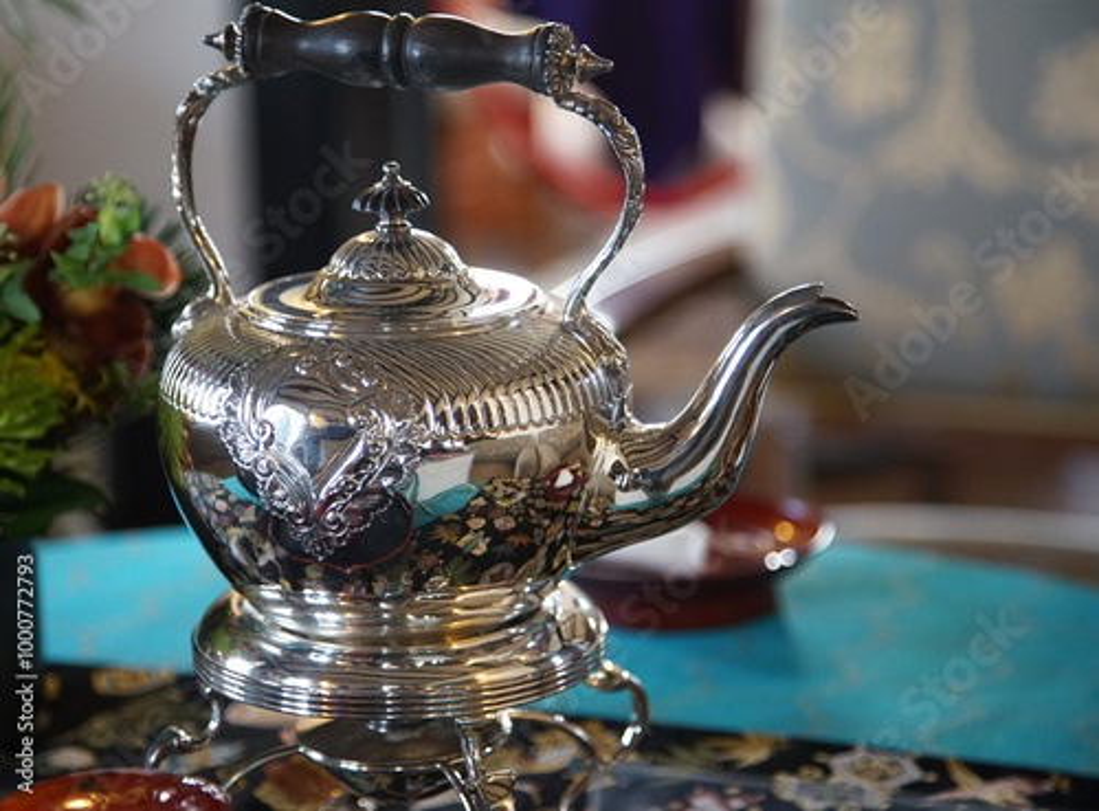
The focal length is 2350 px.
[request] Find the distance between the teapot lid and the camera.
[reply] 933 mm
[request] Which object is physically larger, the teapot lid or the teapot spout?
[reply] the teapot spout
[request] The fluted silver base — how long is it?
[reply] 162 mm
